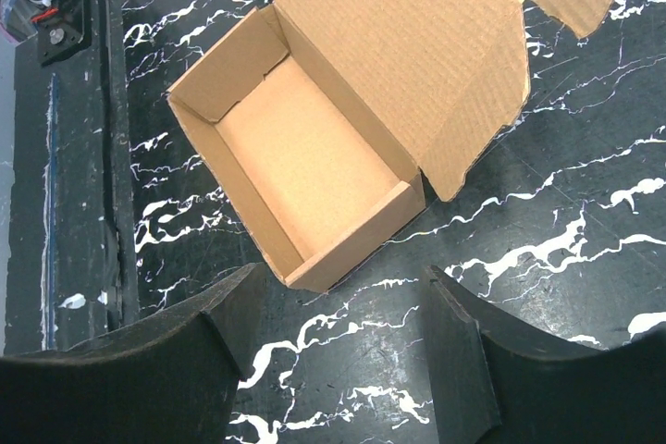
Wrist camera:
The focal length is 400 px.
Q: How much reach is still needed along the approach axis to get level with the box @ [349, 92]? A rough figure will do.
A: About 14 cm
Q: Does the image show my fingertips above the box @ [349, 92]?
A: No
